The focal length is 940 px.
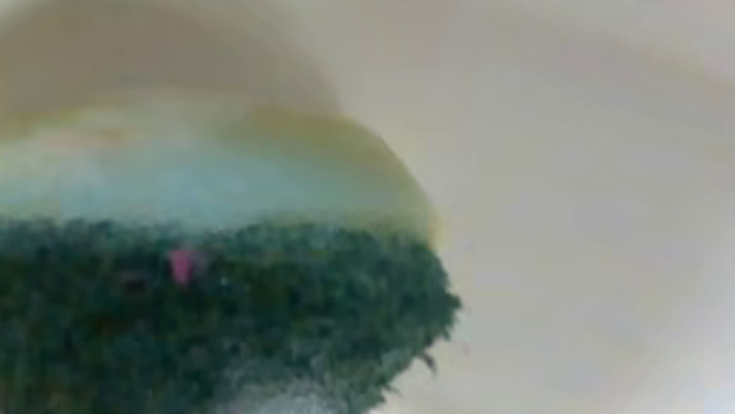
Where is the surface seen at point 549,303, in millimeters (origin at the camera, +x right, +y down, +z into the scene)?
(17, 10, 100)

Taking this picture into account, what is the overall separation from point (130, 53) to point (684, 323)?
0.062 meters

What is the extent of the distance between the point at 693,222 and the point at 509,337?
0.070 feet

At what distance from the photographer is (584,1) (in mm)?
94

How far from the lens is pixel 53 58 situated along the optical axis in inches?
3.09

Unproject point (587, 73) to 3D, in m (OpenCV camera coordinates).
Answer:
(0.020, -0.013, 0.097)

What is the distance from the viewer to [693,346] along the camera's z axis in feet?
0.339

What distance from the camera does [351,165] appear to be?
0.290 feet

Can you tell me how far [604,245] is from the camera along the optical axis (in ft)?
0.329

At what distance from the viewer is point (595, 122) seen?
0.098 meters

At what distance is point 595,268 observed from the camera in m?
0.100

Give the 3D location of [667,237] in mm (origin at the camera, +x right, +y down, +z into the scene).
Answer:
(29, 3, 102)

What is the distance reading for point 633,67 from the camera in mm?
98

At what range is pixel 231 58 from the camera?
8.6 centimetres
